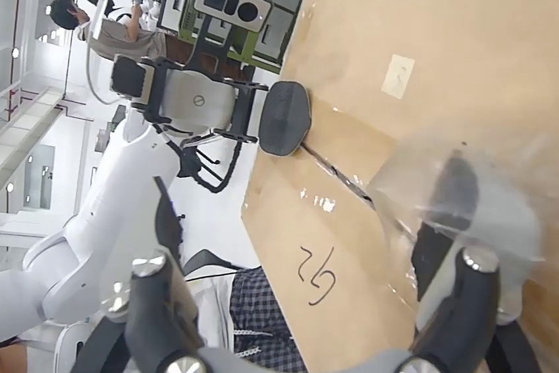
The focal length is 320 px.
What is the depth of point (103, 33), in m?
2.136
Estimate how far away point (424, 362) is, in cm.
5.6
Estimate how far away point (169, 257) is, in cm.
8.5
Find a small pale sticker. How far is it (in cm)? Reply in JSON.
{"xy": [401, 66], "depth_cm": 16.1}
